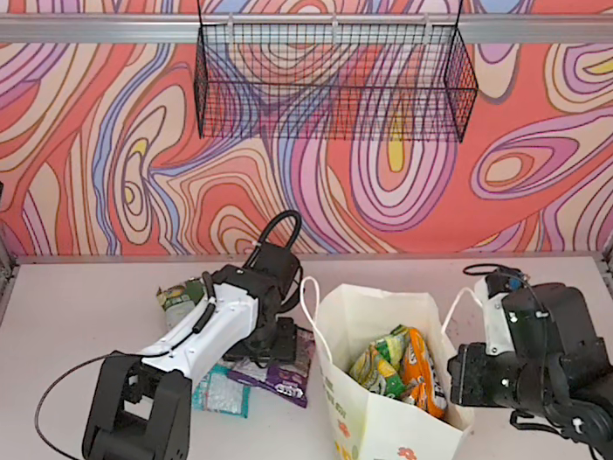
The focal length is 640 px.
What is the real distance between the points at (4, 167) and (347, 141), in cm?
59.5
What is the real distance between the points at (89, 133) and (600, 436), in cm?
91.0
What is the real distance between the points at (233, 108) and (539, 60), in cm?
48.8
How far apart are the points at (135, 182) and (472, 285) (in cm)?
68.5
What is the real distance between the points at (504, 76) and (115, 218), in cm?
71.7
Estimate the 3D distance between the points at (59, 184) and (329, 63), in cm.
52.0
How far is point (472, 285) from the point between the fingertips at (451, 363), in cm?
10.8
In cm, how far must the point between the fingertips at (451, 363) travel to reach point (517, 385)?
15.8
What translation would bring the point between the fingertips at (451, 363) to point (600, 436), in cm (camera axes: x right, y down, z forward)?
4.8, 4.0, -26.6
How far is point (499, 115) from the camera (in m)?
1.046
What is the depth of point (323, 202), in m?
1.200
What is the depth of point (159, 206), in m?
1.195
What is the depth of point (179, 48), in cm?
96.9
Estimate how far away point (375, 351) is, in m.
0.871
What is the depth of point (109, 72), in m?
0.993
